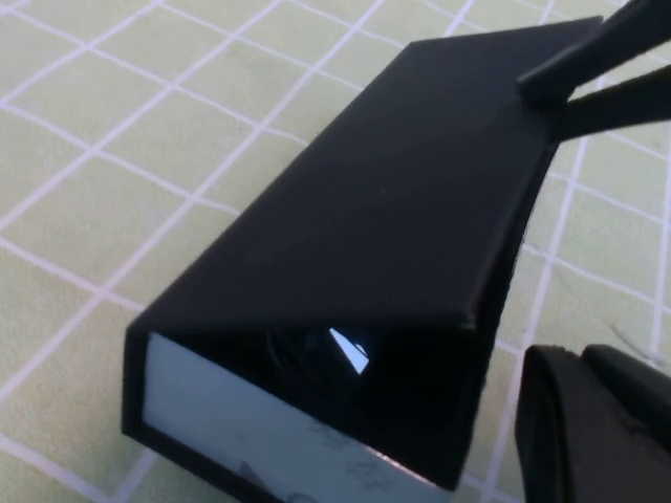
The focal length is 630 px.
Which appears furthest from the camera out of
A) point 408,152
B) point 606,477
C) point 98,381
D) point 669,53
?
point 669,53

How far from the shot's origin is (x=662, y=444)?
0.09 m

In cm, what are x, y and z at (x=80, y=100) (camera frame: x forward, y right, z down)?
(23.5, -9.2, -6.1)

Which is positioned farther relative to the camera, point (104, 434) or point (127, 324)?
point (127, 324)

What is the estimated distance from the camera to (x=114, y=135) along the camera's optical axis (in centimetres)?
22.6

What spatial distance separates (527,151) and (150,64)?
0.18 m

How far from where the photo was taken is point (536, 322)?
21.0cm

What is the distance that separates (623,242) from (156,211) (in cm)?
17.3

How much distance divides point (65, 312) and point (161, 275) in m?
0.03

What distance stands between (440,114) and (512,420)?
92 mm

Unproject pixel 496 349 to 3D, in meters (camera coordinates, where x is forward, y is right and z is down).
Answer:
(0.197, 0.051, 0.026)

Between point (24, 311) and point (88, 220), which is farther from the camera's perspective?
point (88, 220)

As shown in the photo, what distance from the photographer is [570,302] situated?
0.22 m

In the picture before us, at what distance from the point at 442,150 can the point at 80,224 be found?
11.8 centimetres

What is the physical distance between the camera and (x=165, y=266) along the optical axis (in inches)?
7.59

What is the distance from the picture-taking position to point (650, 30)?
0.12 m

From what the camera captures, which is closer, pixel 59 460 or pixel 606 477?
pixel 606 477

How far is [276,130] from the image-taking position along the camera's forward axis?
9.67 inches

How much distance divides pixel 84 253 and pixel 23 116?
0.07 m

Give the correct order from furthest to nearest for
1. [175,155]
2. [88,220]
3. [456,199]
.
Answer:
[175,155] > [88,220] > [456,199]

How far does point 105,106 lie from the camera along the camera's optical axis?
0.774 ft

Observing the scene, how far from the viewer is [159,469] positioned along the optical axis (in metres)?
0.15

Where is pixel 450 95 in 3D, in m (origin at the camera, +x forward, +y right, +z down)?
(0.167, 0.031, -0.044)
